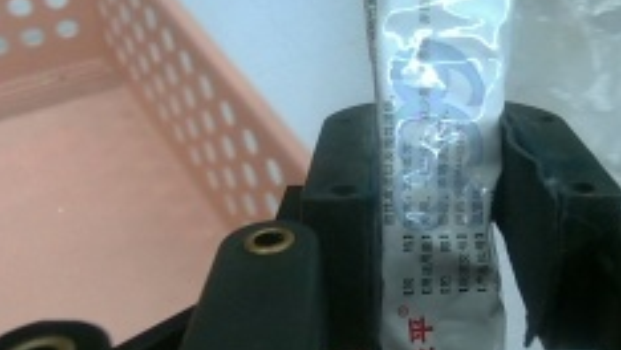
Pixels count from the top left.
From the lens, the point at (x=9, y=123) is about 0.284 m away.
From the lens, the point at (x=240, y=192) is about 0.218 m away.
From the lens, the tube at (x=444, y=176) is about 0.091 m away.
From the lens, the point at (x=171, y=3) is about 0.213 m away.
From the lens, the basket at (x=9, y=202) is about 0.256 m away.
